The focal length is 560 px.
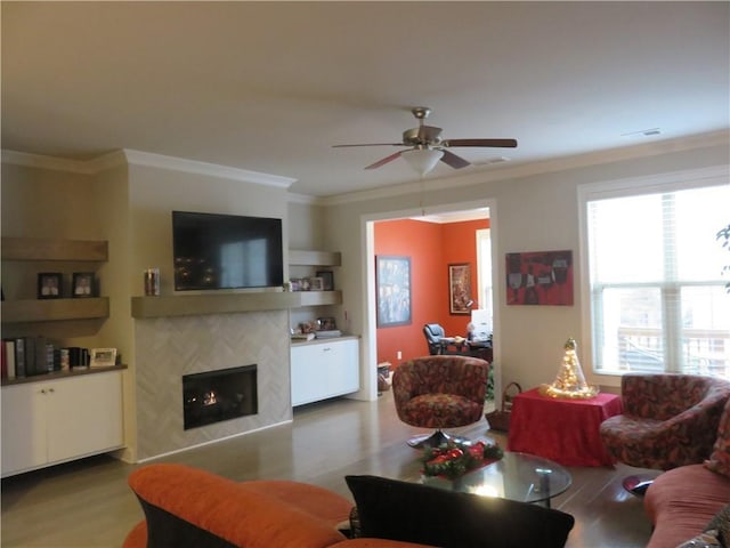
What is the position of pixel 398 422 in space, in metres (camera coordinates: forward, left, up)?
(5.73, -0.35, -1.53)

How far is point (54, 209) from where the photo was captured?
4.83 metres

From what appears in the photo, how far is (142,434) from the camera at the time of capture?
4.65m

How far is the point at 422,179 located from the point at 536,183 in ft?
4.14

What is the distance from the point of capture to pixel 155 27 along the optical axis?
2.45 m

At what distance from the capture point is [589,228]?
5.14 metres

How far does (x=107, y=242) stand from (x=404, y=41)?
133 inches

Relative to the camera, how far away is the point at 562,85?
3277 millimetres

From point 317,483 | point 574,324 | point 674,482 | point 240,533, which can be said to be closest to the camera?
point 240,533

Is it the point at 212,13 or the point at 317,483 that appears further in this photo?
the point at 317,483

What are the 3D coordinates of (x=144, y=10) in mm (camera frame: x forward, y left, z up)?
(2293, 906, 1079)

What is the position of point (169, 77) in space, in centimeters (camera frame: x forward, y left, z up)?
(301, 105, 106)

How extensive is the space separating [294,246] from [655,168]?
4008mm

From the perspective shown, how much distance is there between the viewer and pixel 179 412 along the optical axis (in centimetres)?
491

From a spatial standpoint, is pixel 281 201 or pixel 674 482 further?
pixel 281 201

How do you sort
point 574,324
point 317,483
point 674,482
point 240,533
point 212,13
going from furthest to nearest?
point 574,324 > point 317,483 > point 674,482 > point 212,13 > point 240,533

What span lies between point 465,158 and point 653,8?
8.99ft

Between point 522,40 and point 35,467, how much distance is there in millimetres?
4336

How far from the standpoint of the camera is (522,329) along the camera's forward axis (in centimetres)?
551

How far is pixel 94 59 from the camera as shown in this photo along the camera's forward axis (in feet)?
9.10

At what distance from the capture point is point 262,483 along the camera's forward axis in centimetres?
297

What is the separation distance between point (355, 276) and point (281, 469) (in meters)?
3.05

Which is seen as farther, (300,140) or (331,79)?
(300,140)
